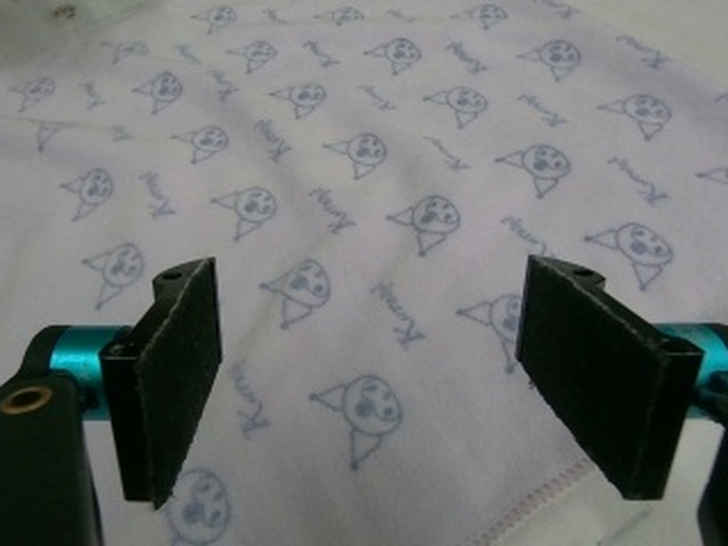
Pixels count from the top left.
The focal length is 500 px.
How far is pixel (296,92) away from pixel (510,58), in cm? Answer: It comes to 12 cm.
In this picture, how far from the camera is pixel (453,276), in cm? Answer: I'd say 20 cm.
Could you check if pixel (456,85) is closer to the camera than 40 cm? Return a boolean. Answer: True
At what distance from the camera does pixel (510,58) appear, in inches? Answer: Around 11 in.
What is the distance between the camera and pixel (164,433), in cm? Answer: That's 7 cm.
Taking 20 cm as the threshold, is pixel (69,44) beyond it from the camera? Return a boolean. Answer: True
